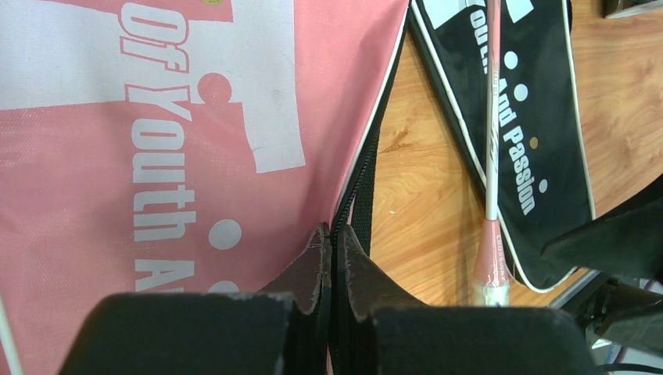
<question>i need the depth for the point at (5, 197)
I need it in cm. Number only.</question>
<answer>11.5</answer>
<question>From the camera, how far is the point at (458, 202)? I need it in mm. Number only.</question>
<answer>247</answer>
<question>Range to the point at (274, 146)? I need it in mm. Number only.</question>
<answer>158</answer>
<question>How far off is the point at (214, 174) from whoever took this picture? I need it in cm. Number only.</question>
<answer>14.6</answer>
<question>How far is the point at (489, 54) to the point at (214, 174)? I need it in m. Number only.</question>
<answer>0.189</answer>
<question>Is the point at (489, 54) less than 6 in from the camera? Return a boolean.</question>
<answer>False</answer>
